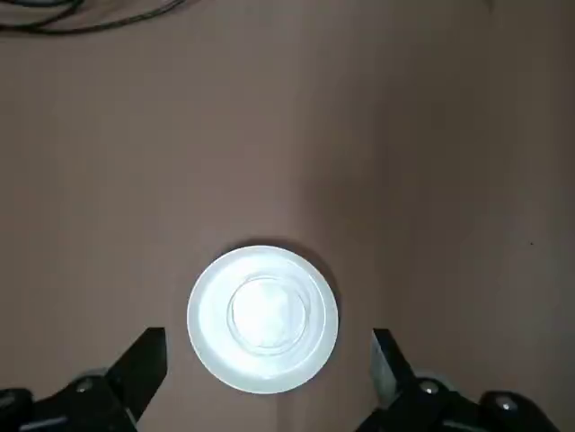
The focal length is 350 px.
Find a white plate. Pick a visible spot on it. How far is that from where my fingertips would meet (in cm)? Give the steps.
Where the fingertips would meet: at (270, 334), depth ≈ 15.6 cm
White plate: at (262, 308), depth ≈ 43.7 cm
Ahead = object depth - fingertip depth = 43.7 - 15.6 = 28.1 cm
Right of the fingertips ≈ -2.5 cm
Down from the fingertips ≈ 5.8 cm
Total distance = sqrt(ahead^2 + right^2 + down^2) = sqrt(28.1^2 + (-2.5)^2 + 5.8^2) = 28.8 cm
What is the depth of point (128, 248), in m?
0.45
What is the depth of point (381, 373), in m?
0.12
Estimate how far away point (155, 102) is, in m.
0.43
